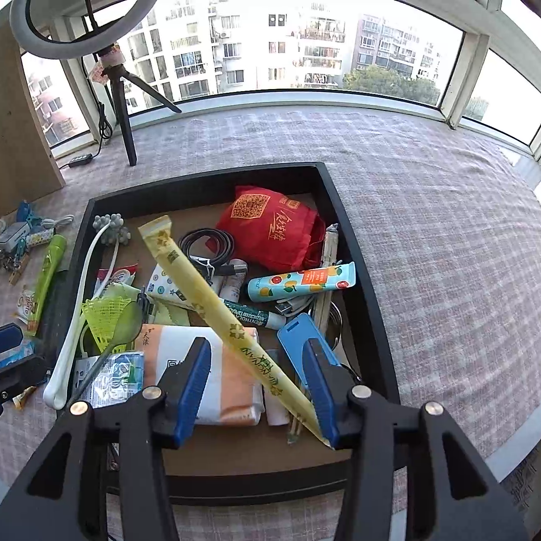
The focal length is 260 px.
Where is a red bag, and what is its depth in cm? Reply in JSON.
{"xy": [271, 225], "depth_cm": 25.4}
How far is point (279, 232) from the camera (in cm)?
25.2
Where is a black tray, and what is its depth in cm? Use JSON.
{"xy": [204, 183], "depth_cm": 30.3}
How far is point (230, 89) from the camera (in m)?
0.45
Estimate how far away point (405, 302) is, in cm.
26.3
